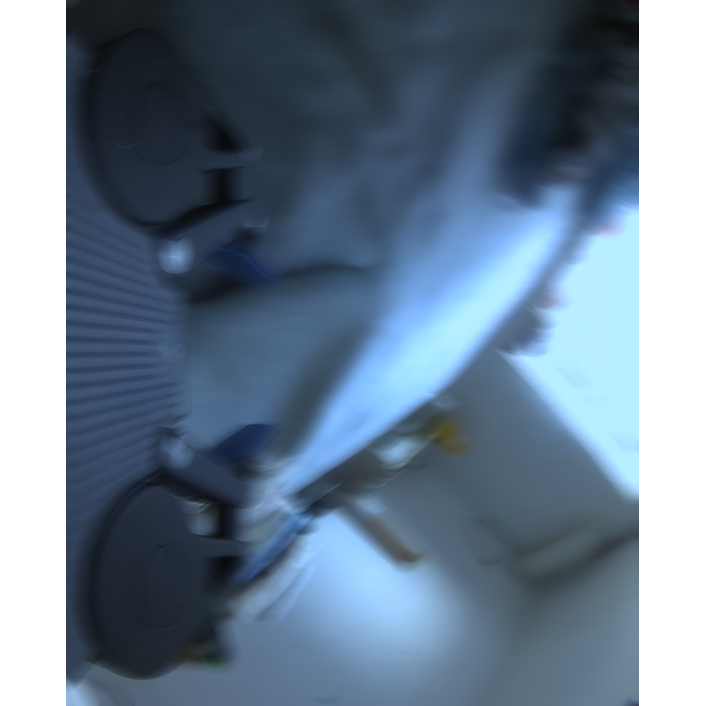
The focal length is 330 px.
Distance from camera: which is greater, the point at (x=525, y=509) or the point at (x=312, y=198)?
point at (x=525, y=509)
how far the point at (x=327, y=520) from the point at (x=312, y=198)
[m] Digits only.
2.17
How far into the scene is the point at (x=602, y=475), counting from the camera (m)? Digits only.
1.81
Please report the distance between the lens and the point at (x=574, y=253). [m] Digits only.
1.66
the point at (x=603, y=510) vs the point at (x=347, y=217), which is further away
point at (x=603, y=510)
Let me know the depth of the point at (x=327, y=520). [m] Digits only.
1.98
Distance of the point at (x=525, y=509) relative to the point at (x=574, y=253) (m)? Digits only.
2.08
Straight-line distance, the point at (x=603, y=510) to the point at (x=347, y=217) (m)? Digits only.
2.93
